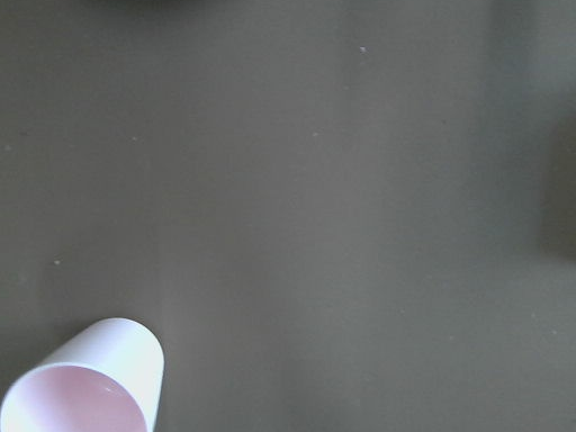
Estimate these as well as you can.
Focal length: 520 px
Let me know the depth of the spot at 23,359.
342 mm
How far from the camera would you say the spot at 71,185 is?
319 mm
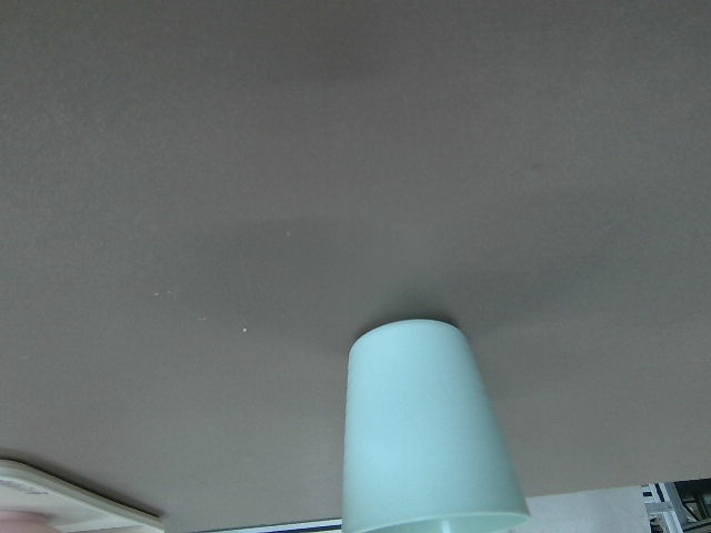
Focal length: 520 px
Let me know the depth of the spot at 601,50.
128 mm
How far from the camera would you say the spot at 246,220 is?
169 mm
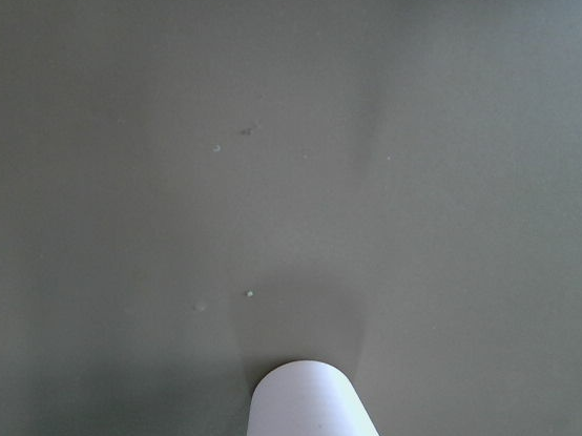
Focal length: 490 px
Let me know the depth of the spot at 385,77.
214 mm
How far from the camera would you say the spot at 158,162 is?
217 mm
